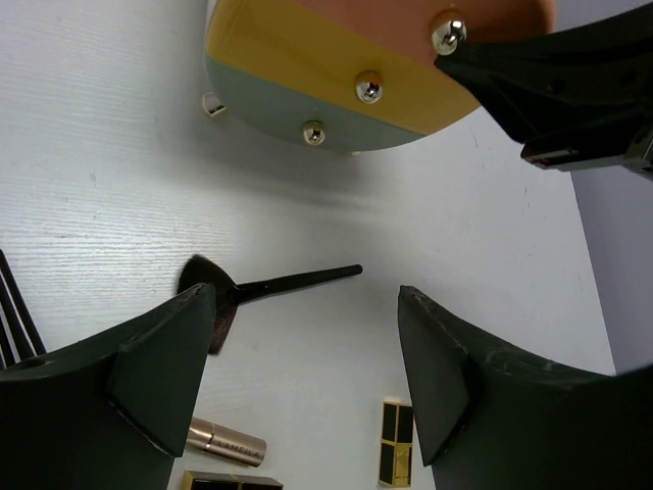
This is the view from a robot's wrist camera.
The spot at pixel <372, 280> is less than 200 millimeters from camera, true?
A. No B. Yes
A. No
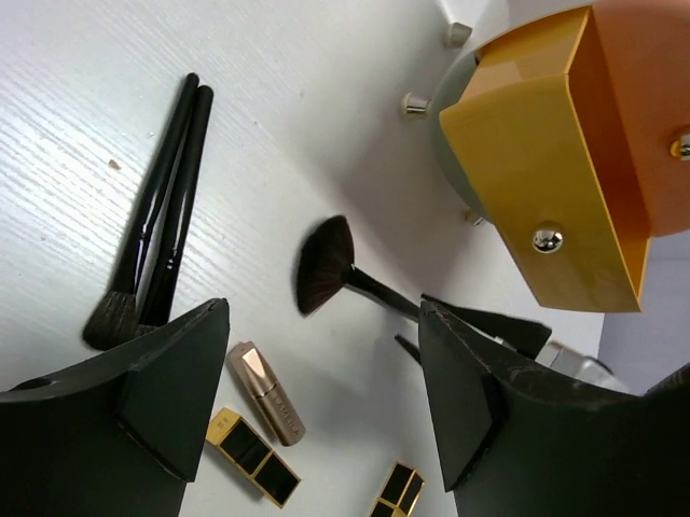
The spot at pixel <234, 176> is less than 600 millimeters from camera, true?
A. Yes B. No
A. Yes
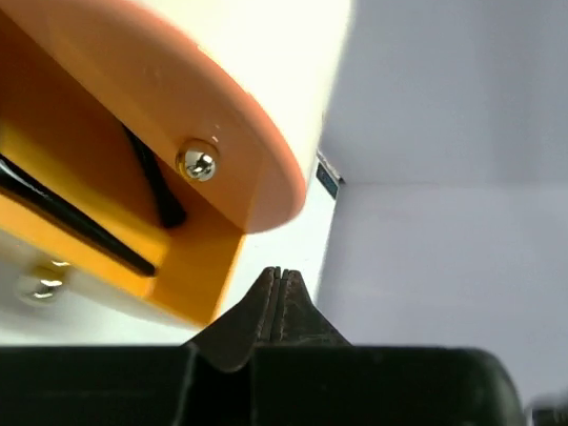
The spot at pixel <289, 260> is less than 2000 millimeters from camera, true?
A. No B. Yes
B. Yes
